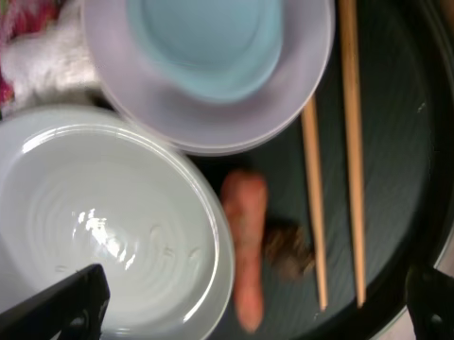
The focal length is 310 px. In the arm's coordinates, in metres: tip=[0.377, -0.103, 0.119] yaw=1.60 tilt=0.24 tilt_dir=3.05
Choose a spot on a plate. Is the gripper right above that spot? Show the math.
Plate: at (80, 194)
Where the gripper would land: (253, 188)
Error right in the picture ≈ -0.115 m
Error up in the picture ≈ -0.008 m
Picture right, in the arm's axes = (cos(yaw), sin(yaw)) = (cos(1.60), sin(1.60)) = (-0.029, 1.000)
Picture up, in the arm's axes = (-sin(yaw), cos(yaw)) = (-1.000, -0.029)
Move = error right × picture right + error up × picture up = -0.115 × (-0.029, 1.000) + (-0.008) × (-1.000, -0.029) = (0.011, -0.115) m
Target = tip + move = (0.377, -0.103) + (0.011, -0.115) = (0.388, -0.218) m
Distance to move = √(0.011² + (-0.115)²) = 0.116 m
Lined up (within 0.02 m)? 0.116 ≥ 0.02, so no
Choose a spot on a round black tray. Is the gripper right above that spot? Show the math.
Round black tray: at (414, 99)
Where the gripper would land: (253, 188)
Error right in the picture ≈ 0.110 m
Error up in the picture ≈ 0.056 m
Picture right, in the arm's axes = (cos(yaw), sin(yaw)) = (cos(1.60), sin(1.60)) = (-0.029, 1.000)
Picture up, in the arm's axes = (-sin(yaw), cos(yaw)) = (-1.000, -0.029)
Move = error right × picture right + error up × picture up = 0.110 × (-0.029, 1.000) + 0.056 × (-1.000, -0.029) = (-0.059, 0.108) m
Target = tip + move = (0.377, -0.103) + (-0.059, 0.108) = (0.318, 0.005) m
Distance to move = √((-0.059)² + 0.108²) = 0.123 m
Lined up (within 0.02 m)? 0.123 ≥ 0.02, so no
